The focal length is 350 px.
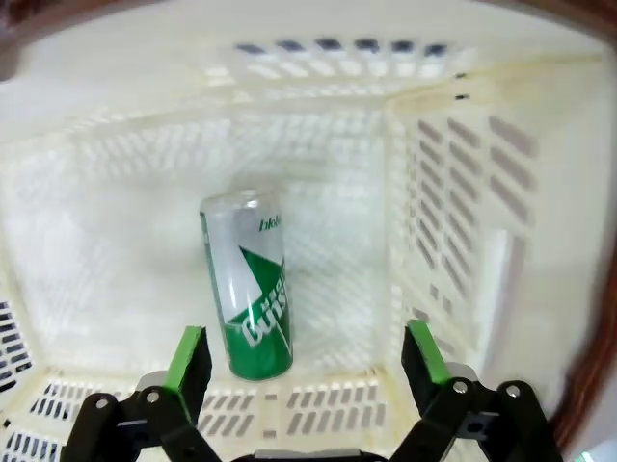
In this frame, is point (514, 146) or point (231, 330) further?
point (231, 330)

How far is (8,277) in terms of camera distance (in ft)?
0.815

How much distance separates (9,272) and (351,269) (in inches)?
12.80

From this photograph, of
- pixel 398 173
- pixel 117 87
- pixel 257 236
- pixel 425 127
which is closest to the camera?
pixel 117 87

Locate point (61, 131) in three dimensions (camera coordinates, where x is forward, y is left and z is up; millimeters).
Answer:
(221, 196, 85)

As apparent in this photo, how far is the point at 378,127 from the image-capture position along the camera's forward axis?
0.240 meters

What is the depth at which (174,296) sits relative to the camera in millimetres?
271

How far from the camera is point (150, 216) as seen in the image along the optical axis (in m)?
0.250

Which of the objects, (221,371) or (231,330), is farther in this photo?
(221,371)

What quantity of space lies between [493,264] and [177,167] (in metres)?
0.213

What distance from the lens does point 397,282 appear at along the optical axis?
0.255m

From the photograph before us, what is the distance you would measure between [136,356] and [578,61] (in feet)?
1.167

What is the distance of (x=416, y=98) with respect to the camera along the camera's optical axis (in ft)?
0.607

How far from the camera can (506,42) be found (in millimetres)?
67

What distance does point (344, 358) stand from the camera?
296mm

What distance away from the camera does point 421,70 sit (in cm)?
12.5

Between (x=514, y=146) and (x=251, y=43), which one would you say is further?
(x=514, y=146)

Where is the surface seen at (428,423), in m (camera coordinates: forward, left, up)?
(0.078, -0.031, -0.048)

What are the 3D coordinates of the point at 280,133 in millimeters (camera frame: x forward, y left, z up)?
(238, 19, 73)

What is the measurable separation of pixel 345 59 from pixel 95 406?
135 mm

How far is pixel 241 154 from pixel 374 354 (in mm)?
203

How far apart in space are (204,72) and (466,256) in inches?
5.28

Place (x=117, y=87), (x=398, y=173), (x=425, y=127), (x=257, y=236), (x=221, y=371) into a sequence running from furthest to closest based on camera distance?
(x=221, y=371) → (x=398, y=173) → (x=257, y=236) → (x=425, y=127) → (x=117, y=87)
